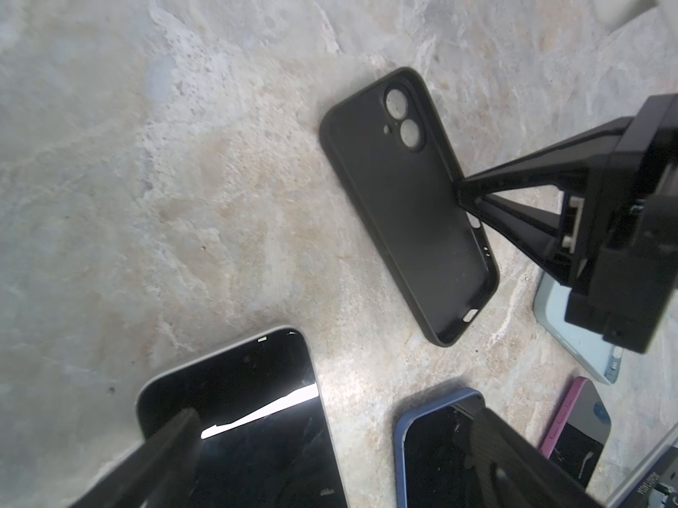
| viewer distance to the phone at (245, 382) | 120 mm |
| the point at (333, 419) depth beyond the point at (259, 386) | 28 mm |
| the point at (259, 386) ↔ the phone at (245, 382) distance | 7 mm |
| the point at (106, 239) distance from lens | 109 mm |
| the point at (501, 19) z distance from camera | 226 mm |
| the point at (66, 75) camera depth | 105 mm |
| Euclidean the point at (66, 75)–the point at (106, 239) | 58 mm |
| distance from camera to the point at (363, 451) | 159 mm |
